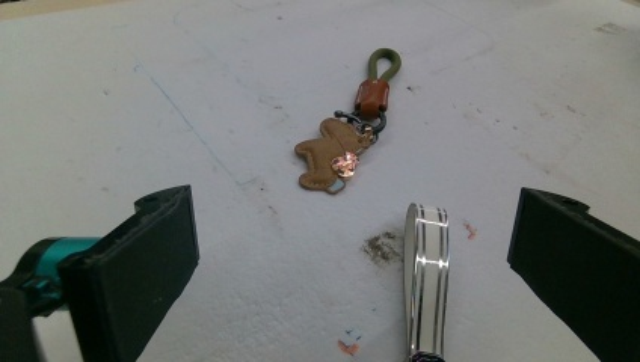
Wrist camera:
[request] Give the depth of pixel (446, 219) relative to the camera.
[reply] It's roughly 16.5 centimeters from the lens.
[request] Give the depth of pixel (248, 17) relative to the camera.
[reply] It's roughly 32.5 centimeters from the lens.
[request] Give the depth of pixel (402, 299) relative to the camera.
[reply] It's roughly 15.6 centimeters from the lens.
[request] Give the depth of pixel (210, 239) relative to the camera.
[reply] It's roughly 16.3 centimeters from the lens.
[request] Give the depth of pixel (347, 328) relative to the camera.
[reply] It's roughly 14.4 centimeters from the lens.
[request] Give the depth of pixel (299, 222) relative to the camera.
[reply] It's roughly 17.6 centimeters from the lens.
